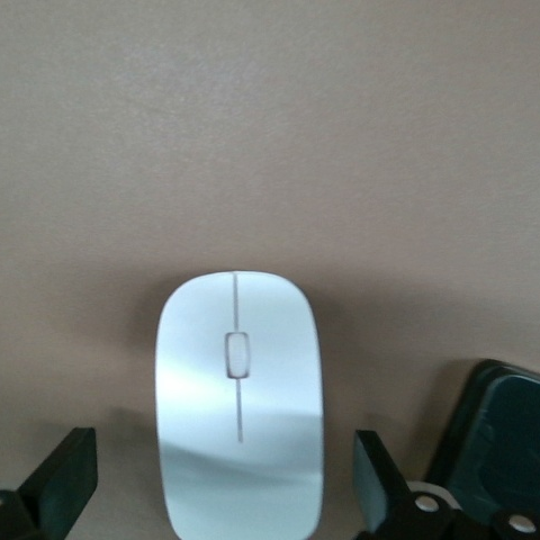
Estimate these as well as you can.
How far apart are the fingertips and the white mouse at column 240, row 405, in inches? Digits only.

0.8

